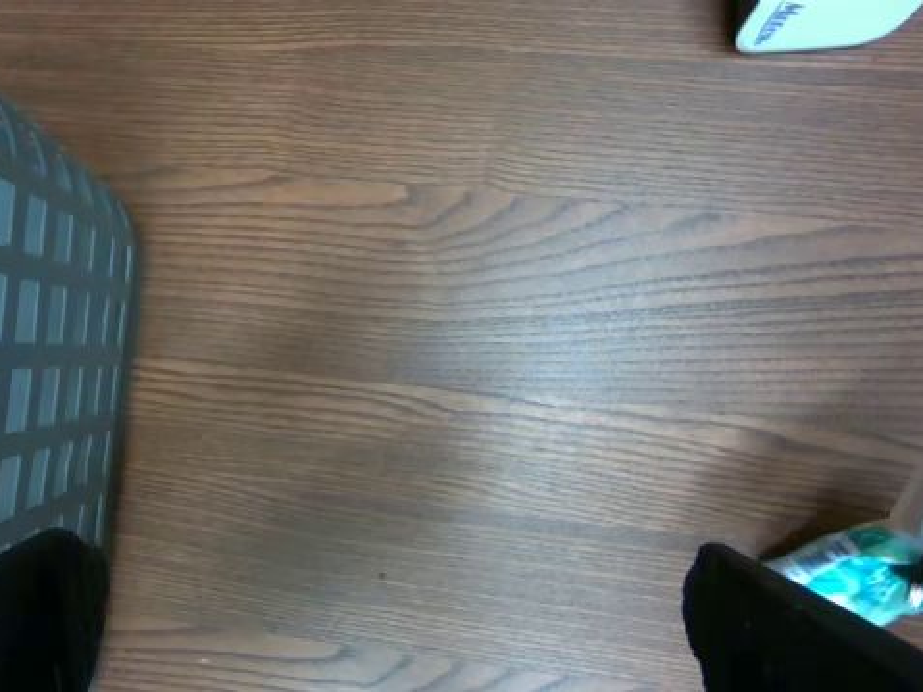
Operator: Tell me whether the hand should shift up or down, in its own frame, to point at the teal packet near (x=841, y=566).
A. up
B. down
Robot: B
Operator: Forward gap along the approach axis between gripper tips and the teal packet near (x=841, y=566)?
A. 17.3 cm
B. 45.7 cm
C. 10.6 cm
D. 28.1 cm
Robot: A
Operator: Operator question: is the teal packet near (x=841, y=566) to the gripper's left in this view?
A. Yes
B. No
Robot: B
